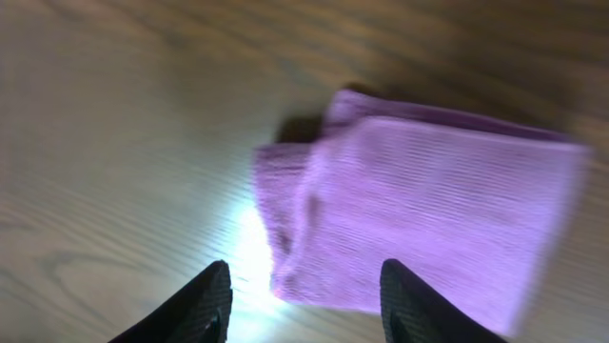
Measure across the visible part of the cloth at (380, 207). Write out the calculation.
Real span ~ 19.1 cm
Edge pixels: (255, 184), (556, 240)
Span in the image = sqrt((556 - 255)**2 + (240 - 184)**2) = 306 px
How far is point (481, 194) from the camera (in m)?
0.171
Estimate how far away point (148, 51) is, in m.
0.209
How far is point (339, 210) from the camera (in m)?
0.191
